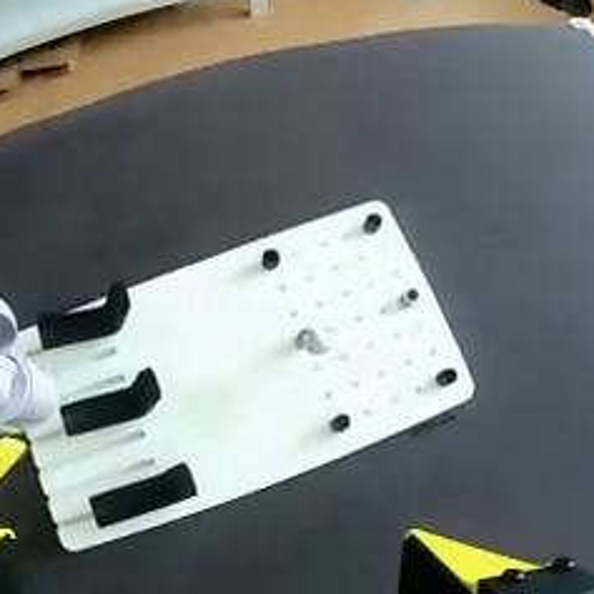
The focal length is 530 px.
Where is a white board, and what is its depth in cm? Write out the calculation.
Location: (249, 404)
Endpoints: (193, 266), (274, 482)
Size in the image = sqrt((274 - 193)^2 + (482 - 266)^2) = 231 px
True size ≈ 15.6 cm
Depth = focal length * true size / size in the image = 530 * 15.6 / 231 = 35.8 cm
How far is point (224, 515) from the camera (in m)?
0.332
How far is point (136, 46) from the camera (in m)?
1.367
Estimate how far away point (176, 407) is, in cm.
34.5
